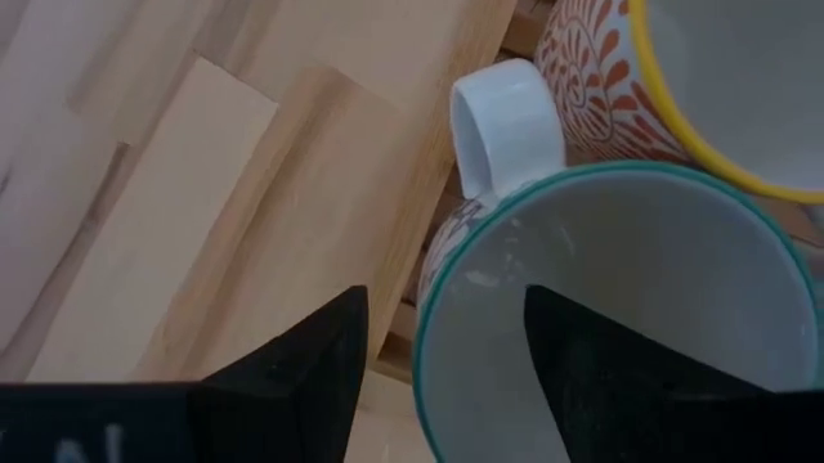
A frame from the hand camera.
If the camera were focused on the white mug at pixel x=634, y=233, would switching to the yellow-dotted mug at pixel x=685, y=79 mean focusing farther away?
yes
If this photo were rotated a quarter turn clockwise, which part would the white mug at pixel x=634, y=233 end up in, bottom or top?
bottom
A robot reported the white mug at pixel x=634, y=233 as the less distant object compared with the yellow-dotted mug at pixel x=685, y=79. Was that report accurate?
yes
